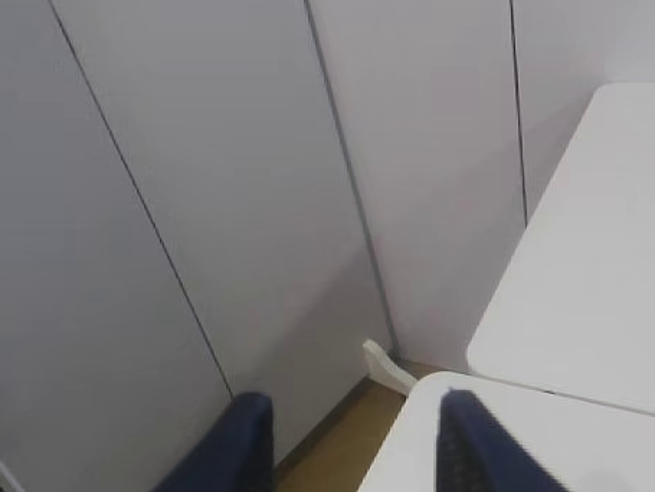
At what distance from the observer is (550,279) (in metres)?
0.703

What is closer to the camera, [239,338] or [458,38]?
[458,38]

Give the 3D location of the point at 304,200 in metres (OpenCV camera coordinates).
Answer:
(-0.041, -0.081, 1.270)

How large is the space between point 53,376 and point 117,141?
0.323m

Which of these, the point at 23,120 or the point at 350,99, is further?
the point at 350,99

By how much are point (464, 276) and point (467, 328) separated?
13.7 centimetres

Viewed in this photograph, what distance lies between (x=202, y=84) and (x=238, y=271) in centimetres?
31.4

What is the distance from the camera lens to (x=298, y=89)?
1.203 metres

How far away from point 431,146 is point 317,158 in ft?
0.667

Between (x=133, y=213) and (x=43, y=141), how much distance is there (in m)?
0.167

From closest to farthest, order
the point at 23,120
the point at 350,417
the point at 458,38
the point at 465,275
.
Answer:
the point at 23,120 < the point at 458,38 < the point at 465,275 < the point at 350,417

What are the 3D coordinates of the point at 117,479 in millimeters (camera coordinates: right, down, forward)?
(-304, 339, 1035)

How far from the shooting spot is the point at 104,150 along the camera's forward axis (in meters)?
0.963

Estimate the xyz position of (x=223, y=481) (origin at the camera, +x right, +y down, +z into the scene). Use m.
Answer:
(-0.013, 0.029, 0.087)

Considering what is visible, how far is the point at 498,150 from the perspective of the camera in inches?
46.01

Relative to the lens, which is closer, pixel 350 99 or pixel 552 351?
pixel 552 351

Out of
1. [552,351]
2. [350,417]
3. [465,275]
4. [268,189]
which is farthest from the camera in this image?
[350,417]

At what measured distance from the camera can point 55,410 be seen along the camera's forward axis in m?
0.939

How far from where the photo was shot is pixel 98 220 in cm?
96.9

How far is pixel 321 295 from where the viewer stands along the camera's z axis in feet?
4.474

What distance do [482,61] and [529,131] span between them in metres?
0.134

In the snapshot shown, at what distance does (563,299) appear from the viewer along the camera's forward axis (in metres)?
0.676

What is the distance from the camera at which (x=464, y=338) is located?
1.469 meters
